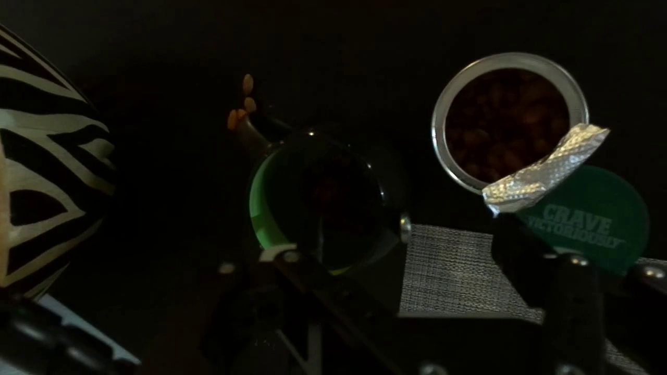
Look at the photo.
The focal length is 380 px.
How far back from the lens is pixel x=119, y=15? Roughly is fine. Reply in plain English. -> I'd estimate 376 mm.
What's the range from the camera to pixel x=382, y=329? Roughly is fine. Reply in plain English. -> Somewhere near 81 mm.
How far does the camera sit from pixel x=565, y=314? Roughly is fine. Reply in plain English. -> Around 87 mm.
